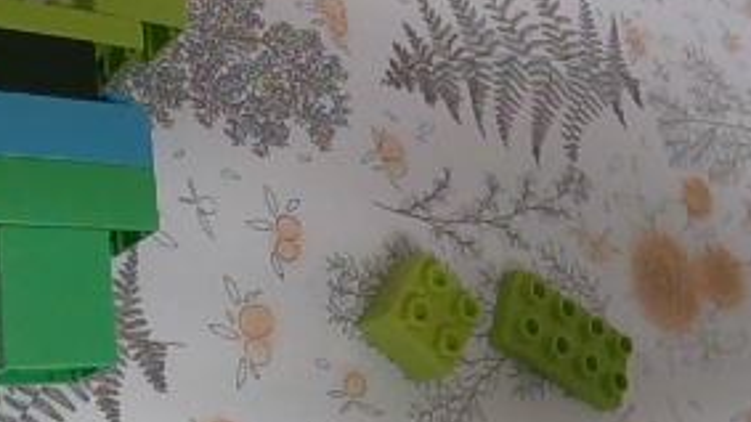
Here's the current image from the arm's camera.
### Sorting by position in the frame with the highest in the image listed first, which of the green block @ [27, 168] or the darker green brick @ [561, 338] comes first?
the green block

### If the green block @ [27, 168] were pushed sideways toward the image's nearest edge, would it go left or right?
left

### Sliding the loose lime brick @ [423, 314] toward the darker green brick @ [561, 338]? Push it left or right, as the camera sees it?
right

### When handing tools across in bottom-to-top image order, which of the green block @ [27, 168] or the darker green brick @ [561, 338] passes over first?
the darker green brick

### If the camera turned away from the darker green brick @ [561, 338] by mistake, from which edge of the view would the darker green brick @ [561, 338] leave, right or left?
right

